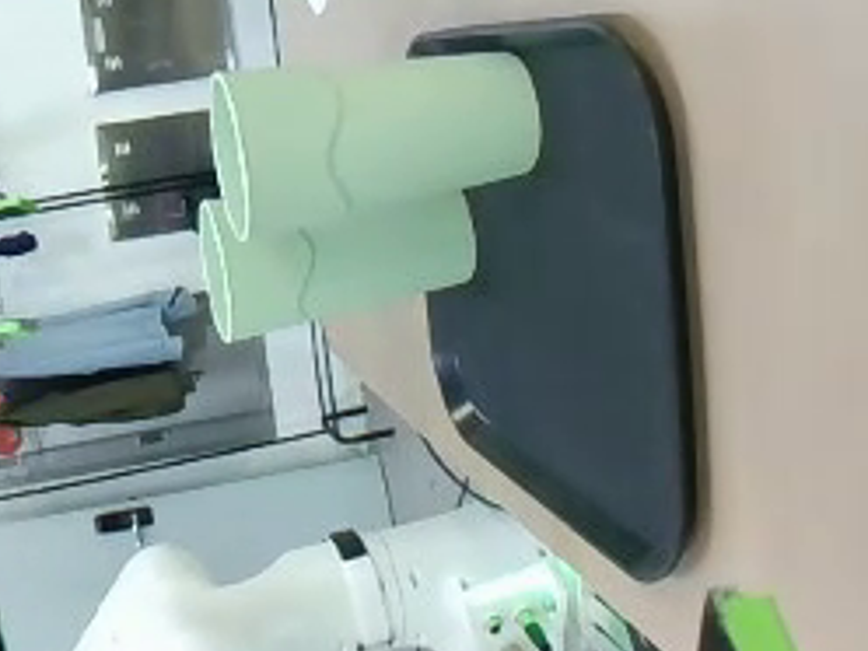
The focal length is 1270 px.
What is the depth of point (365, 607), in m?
1.080
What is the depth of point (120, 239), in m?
4.375
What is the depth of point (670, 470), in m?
0.544
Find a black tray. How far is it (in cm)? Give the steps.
Pixel: (558, 348)
Edge pixels: (541, 21), (576, 528)
Size in the image = sqrt((576 - 541)^2 + (528 - 21)^2) = 508 px
Actual size: about 26.6 cm
Depth = focal length * actual size / size in the image = 1270 * 26.6 / 508 = 66.5 cm
